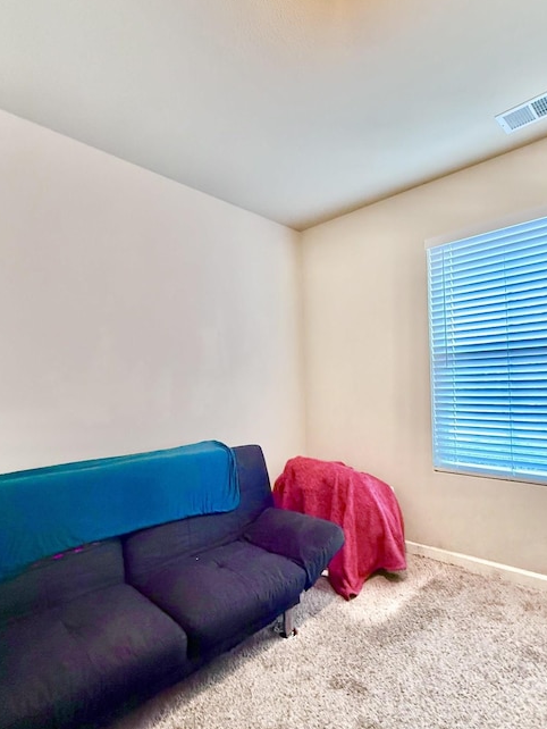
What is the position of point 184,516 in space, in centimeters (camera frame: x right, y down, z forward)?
(-48, 85, 214)

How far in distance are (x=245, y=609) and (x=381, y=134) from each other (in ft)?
8.36

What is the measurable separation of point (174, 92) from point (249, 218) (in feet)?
4.15

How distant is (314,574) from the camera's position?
194cm

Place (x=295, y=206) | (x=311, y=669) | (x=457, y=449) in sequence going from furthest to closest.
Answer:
(x=295, y=206) → (x=457, y=449) → (x=311, y=669)

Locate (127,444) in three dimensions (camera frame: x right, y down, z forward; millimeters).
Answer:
(-873, 498, 2399)

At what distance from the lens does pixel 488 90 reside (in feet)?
6.14

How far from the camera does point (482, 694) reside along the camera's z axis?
1.43 meters

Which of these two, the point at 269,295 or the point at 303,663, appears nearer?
the point at 303,663

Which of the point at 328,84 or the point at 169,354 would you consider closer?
the point at 328,84

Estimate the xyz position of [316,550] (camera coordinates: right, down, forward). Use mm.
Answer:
(233, 987, 1964)

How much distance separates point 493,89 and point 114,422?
2.67 metres

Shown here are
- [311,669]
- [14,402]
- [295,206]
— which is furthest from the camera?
[295,206]

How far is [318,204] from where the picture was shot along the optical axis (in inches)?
122

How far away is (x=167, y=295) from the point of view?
2631 millimetres

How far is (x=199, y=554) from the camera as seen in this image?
2.09m

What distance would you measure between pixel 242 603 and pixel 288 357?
2.12m

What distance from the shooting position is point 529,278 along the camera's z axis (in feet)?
7.39

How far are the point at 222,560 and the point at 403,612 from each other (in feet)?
3.44

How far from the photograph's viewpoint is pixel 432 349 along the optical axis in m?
2.68

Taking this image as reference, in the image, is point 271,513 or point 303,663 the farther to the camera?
point 271,513

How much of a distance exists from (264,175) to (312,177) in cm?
33

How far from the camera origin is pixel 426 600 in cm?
211
